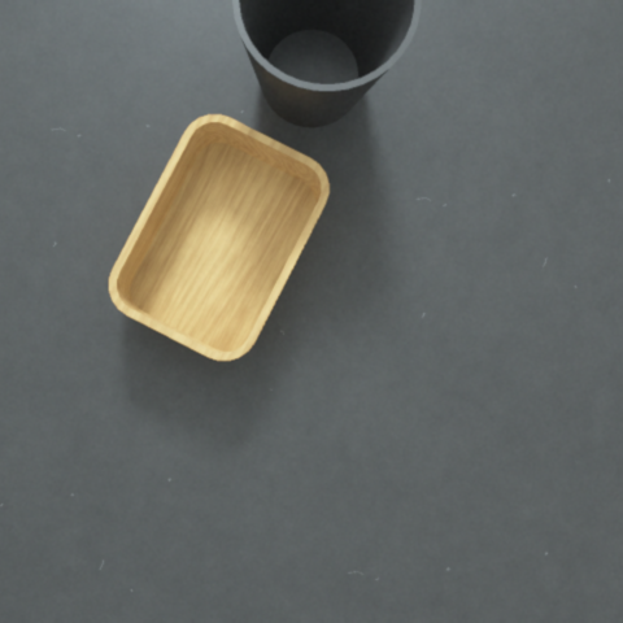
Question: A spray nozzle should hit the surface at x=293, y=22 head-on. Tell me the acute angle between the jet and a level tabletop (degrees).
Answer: Around 9 deg.

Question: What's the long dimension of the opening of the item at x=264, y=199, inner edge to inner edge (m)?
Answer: Around 0.108 m.

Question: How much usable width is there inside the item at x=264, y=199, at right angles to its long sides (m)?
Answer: Around 0.075 m.

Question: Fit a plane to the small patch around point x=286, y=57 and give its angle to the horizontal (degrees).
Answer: Around 0 deg.

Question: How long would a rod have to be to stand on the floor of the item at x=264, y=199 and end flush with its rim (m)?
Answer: Around 0.034 m.

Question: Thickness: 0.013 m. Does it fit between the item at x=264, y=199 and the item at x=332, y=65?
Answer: Yes.

